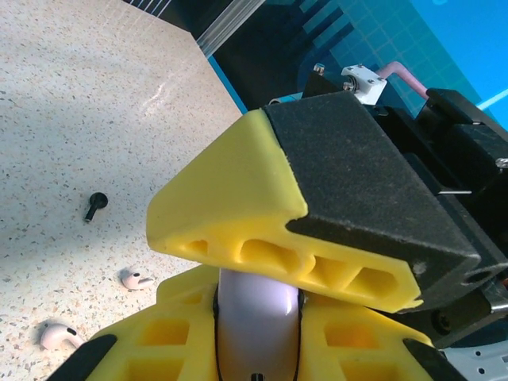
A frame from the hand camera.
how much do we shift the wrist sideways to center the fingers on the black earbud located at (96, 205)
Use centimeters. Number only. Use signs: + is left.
+15.3
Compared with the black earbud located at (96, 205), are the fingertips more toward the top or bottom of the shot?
bottom
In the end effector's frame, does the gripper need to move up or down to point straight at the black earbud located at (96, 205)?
down
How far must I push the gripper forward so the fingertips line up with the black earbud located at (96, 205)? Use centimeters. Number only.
18.1
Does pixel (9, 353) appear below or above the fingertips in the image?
below
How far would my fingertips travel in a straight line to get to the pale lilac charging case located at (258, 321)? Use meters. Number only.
0.025
